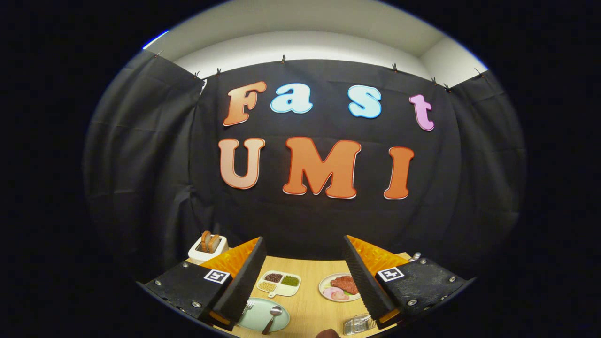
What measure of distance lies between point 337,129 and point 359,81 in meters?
0.386

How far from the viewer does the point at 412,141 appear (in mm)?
657

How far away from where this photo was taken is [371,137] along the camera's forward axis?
0.689m

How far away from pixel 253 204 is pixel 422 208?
37.85 inches

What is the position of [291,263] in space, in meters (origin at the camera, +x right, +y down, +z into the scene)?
(-0.064, 0.501, 0.644)

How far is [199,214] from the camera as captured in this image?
85.2 centimetres

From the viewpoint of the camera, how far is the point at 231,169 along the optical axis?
80.3cm

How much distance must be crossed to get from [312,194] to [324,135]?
13.10 inches

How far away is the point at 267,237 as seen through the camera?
2.593 ft

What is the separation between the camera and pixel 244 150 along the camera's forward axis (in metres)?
0.783

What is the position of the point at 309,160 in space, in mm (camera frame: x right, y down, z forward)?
(24, -81, 732)

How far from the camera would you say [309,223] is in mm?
750

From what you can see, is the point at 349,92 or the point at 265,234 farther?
the point at 265,234

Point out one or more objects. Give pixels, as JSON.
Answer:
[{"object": "table", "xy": [312, 304]}]

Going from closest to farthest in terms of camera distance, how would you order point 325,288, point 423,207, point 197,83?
point 325,288 → point 423,207 → point 197,83

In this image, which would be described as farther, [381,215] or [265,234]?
[265,234]

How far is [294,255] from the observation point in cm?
76.8

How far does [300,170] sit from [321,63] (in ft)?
2.567
